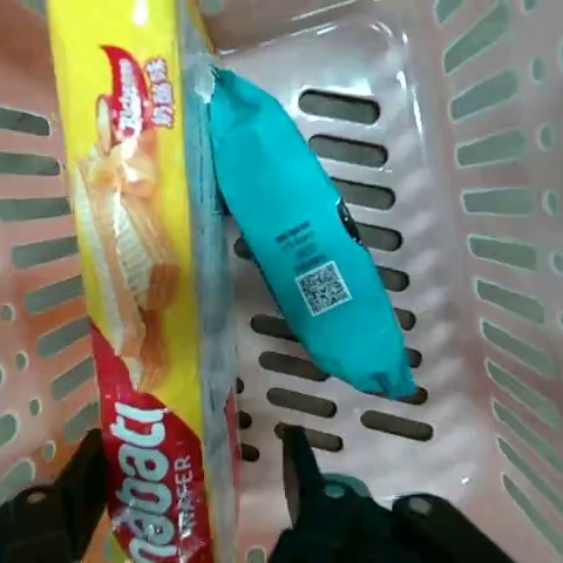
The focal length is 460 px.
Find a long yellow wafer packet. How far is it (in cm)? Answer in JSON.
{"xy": [141, 293], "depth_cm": 11.4}
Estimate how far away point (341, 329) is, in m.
0.156
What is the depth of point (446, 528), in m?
0.089
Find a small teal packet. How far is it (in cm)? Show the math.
Pixel: (311, 264)
Endpoints: (214, 67), (381, 394)
Span in the image = √((381 - 214)² + (394 - 67)²) = 367 px
True span ≈ 12.4 cm
Depth = focal length · true span / span in the image = 460 · 12.4 / 367 = 15.5 cm
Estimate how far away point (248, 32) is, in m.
0.183
